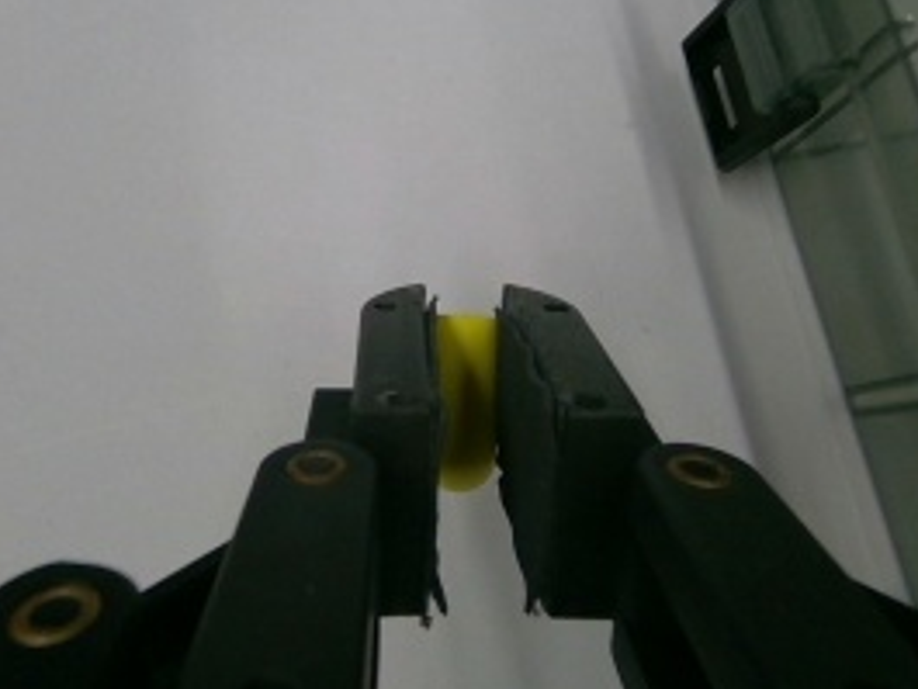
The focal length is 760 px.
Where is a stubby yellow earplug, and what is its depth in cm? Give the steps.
Location: (465, 330)
Edge pixels: (465, 316), (465, 489)
Apparent size = 489 - 316 = 173 px
Physical size: about 2.1 cm
Distance = focal length * physical size / apparent size = 760 * 2.1 / 173 = 9.2 cm
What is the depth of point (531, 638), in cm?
12.7
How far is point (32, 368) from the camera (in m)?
0.141
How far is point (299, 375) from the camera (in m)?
0.139
